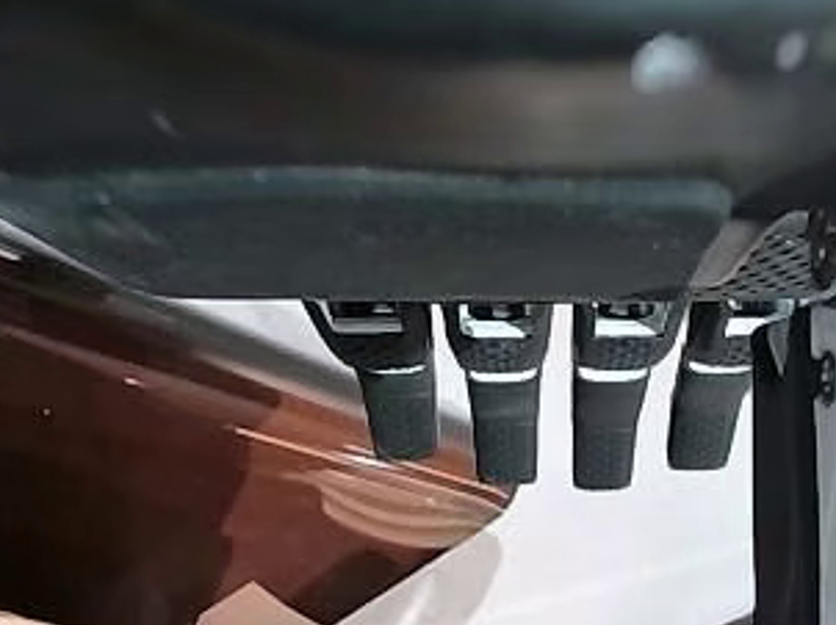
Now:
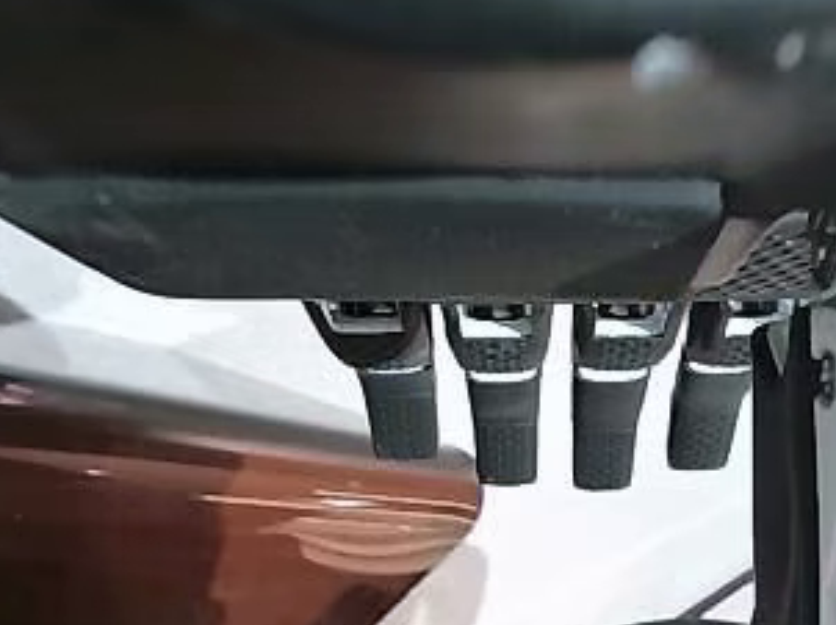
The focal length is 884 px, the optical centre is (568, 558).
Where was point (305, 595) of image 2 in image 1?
[315, 550]
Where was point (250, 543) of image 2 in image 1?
[271, 485]
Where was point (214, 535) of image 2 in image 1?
[237, 469]
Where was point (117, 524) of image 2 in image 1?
[144, 439]
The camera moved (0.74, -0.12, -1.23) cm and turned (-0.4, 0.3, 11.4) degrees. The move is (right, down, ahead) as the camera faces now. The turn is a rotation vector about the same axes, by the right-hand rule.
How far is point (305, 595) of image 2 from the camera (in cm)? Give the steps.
Match in image 1: (315, 550)
Lens distortion: small
Without the rotation = (315, 550) rotated by (0.4, -0.3, -11.4) degrees = (313, 595)
Parallax in x = 313 - 305 = 8 px, too small to triangulate
Depth ≈ 47.4 cm
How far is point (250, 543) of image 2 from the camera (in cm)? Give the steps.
Match in image 1: (271, 485)
Lens distortion: small
Without the rotation = (271, 485) rotated by (0.4, -0.3, -11.4) degrees = (257, 539)
Parallax in x = 257 - 250 = 7 px, too small to triangulate
Depth ≈ 40.6 cm
